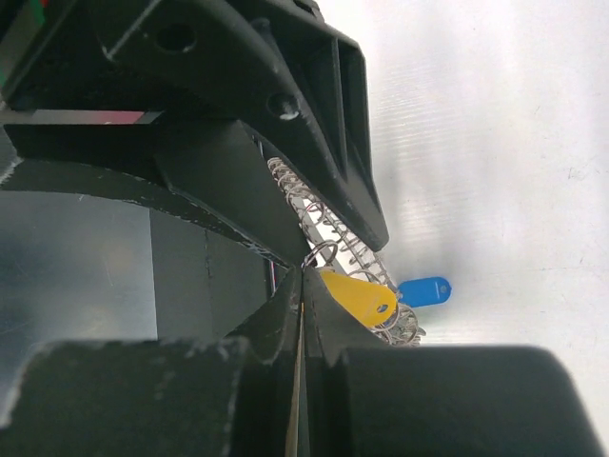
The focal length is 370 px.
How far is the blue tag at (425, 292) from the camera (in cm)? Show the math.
True size ≈ 2.2 cm
Endpoints: (423, 278), (427, 305)
Size in the image = √((427 - 423)² + (305 - 278)²) = 27 px
Distance from the camera = focal length · true size / size in the image = 370 · 2.2 / 27 = 30.1 cm
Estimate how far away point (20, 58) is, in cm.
8.1
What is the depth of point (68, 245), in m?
0.431
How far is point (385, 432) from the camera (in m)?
0.029
